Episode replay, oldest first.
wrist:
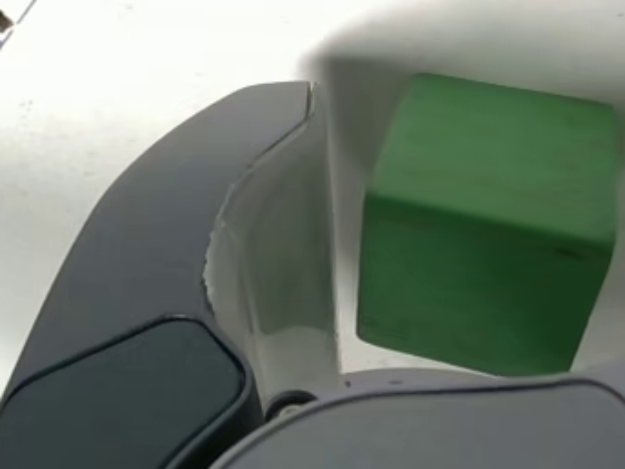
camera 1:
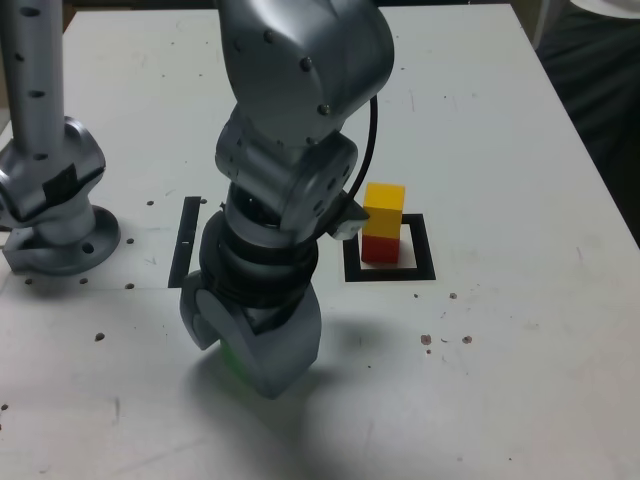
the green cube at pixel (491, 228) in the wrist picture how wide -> 3.8 cm
